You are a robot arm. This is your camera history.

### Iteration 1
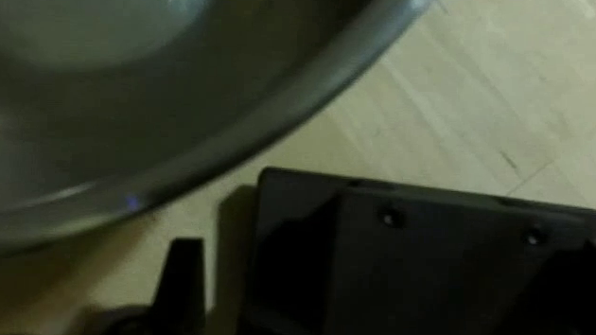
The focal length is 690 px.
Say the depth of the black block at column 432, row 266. 0.166 meters

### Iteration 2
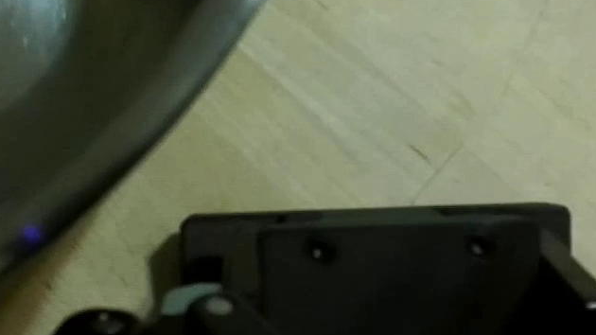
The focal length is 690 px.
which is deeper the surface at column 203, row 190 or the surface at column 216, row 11 the surface at column 203, row 190
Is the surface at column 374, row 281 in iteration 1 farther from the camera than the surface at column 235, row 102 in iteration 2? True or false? false

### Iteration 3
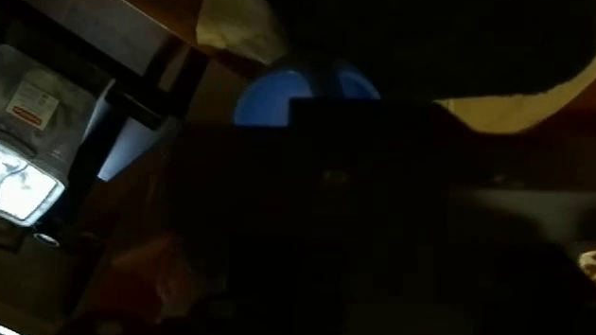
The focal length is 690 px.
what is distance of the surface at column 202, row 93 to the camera 1.817 meters

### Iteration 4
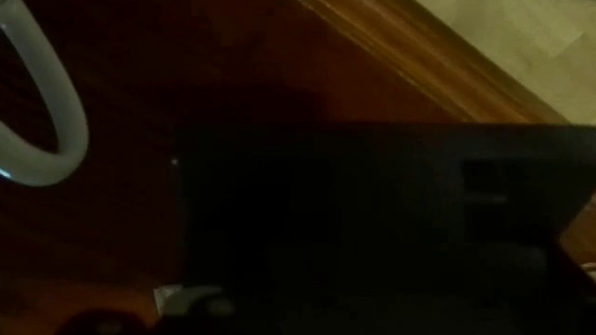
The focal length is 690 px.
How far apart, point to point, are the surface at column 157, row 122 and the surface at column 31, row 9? 0.059 meters
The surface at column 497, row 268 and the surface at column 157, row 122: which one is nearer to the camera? the surface at column 497, row 268
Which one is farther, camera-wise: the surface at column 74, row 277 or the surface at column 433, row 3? the surface at column 433, row 3
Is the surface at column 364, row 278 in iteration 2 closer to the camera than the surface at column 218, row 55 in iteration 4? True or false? true
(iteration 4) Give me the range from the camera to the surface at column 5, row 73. 0.236 meters
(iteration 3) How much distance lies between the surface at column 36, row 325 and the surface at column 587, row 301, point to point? 3.352 meters
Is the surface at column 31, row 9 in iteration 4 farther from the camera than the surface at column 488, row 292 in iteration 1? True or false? true
